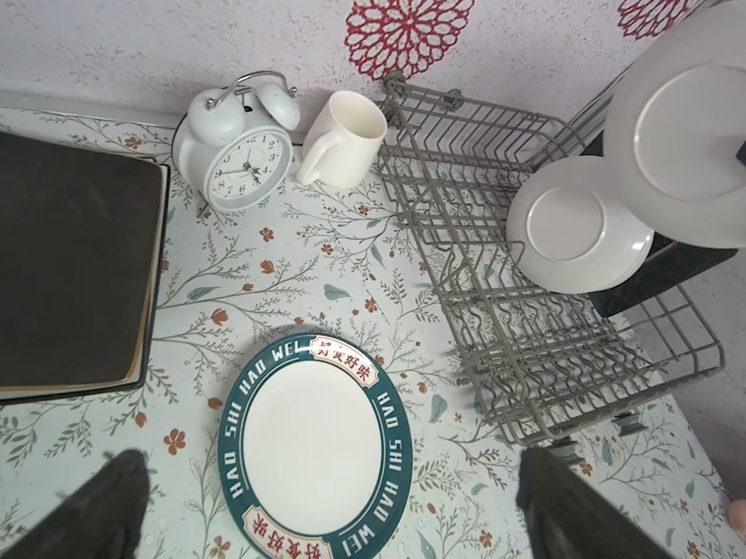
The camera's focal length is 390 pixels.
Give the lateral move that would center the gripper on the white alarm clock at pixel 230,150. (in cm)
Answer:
left by 10.0 cm
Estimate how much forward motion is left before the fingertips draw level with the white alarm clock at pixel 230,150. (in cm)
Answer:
27.5 cm
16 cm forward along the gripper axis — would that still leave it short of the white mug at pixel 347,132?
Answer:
yep
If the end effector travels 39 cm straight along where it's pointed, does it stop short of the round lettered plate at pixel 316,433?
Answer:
nope
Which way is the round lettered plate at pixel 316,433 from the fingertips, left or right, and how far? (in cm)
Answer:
left by 2.6 cm
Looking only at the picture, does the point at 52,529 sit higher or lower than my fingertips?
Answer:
lower
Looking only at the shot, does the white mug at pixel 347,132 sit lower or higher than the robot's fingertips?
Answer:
higher
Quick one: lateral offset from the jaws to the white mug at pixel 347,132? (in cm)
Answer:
right by 0.1 cm
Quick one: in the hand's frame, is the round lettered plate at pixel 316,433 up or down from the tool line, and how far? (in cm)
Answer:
down by 20.6 cm
